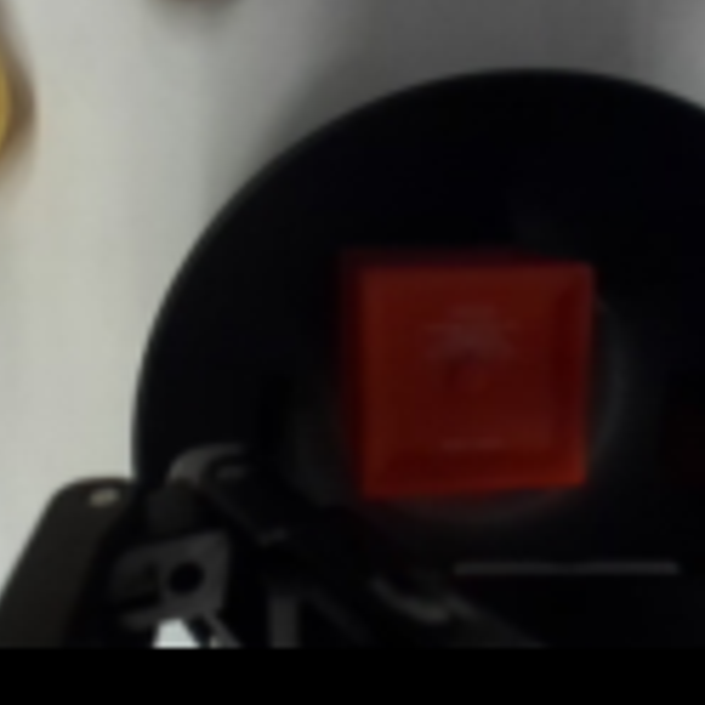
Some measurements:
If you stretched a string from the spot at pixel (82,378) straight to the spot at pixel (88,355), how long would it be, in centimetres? ~0.8 cm
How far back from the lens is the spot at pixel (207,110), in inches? ~7.8 in
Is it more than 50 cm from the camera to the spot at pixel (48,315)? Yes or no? no
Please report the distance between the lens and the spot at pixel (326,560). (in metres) ~0.086 m
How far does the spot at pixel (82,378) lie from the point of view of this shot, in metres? ~0.218 m
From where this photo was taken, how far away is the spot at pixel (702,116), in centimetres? ~14.0 cm
